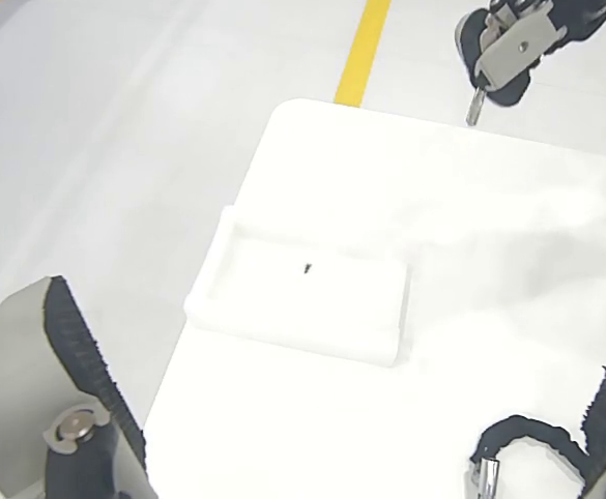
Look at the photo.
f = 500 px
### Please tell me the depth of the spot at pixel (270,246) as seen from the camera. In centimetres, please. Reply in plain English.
The distance between the lens and the spot at pixel (270,246) is 66.1 cm.

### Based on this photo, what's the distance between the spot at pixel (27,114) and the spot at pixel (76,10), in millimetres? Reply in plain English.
The Euclidean distance from the spot at pixel (27,114) to the spot at pixel (76,10) measures 647 mm.

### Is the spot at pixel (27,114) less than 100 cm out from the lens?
Nope.

